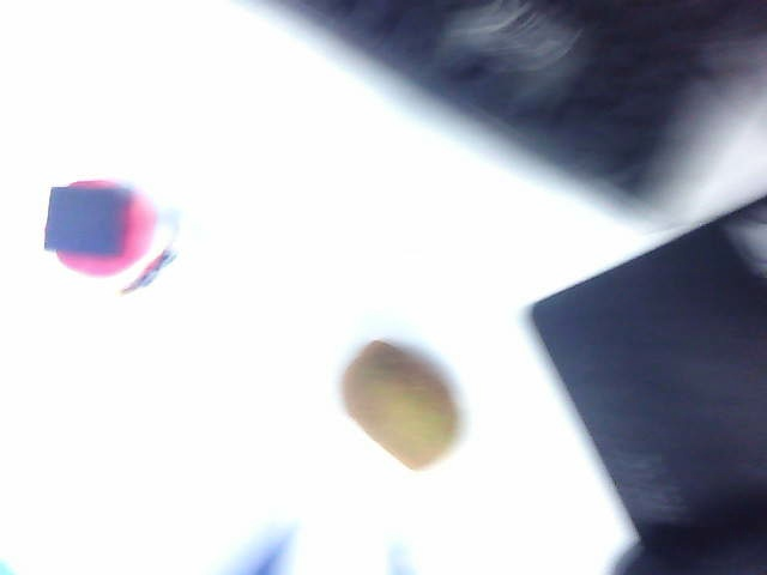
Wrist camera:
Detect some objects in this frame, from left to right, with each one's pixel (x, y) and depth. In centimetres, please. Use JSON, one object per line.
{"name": "black rectangular object", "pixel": [86, 221], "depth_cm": 25.1}
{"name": "red round object", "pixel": [142, 218], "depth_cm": 25.9}
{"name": "brown oval object", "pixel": [394, 394], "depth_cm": 24.5}
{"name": "black rectangular object", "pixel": [660, 355], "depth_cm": 29.9}

